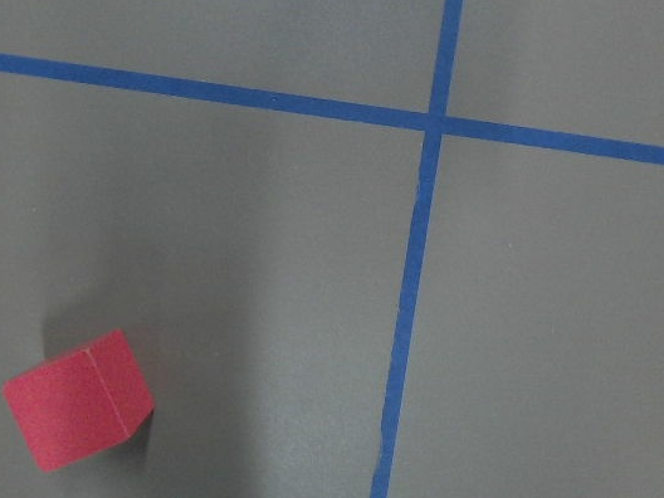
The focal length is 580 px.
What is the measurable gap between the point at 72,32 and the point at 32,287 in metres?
0.15

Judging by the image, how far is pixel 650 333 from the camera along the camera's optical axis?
35.2 cm

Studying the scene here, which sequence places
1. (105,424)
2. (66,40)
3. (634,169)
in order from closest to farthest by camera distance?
(105,424)
(66,40)
(634,169)

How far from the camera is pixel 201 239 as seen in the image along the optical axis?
0.34 m

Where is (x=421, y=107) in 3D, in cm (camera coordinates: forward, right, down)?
(33.5, 5.2, -8.1)

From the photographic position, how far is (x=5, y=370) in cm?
33.7

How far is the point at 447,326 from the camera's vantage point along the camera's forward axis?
34.6 cm

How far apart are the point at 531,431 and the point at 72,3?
366 mm

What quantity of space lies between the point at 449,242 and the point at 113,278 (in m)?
0.20

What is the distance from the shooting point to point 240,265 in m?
0.34

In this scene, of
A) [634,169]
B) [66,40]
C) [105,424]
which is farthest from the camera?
[634,169]

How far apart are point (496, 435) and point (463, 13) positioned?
0.25 meters

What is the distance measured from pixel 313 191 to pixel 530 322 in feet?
0.49

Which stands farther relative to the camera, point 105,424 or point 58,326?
point 58,326

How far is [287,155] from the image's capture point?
33.4 cm

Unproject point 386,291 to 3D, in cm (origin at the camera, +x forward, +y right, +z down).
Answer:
(34.3, 3.2, 2.5)

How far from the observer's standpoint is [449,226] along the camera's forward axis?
342 mm

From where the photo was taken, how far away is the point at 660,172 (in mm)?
344

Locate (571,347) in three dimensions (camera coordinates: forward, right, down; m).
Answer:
(0.351, 0.142, 0.059)

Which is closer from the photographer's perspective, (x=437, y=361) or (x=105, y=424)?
(x=105, y=424)

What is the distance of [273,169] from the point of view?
334mm

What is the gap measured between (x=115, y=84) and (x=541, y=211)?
25.7 cm

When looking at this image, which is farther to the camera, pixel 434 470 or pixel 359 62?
pixel 434 470
